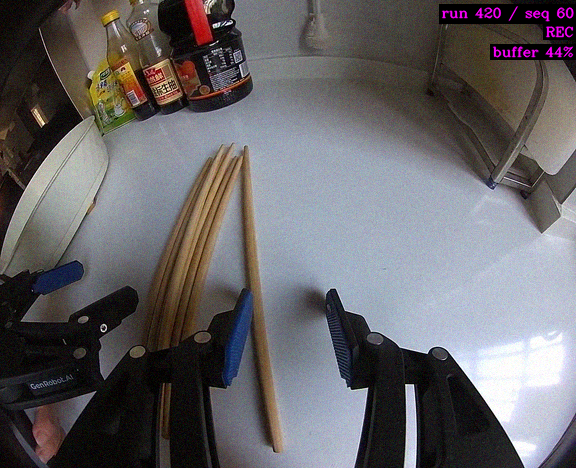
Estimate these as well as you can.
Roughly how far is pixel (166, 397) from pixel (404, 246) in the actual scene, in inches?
~7.4 inches

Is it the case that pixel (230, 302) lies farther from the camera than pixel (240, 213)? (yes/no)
No

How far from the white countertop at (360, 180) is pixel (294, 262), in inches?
~3.4 inches

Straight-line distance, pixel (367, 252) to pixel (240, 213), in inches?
~3.8 inches

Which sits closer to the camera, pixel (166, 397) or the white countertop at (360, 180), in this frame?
Pixel (166, 397)

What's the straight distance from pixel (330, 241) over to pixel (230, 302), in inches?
~3.0 inches

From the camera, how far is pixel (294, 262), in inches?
~5.6 inches

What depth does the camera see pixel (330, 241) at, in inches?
~5.7 inches

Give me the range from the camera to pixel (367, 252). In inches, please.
~5.5 inches

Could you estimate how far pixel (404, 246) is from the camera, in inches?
~5.4 inches

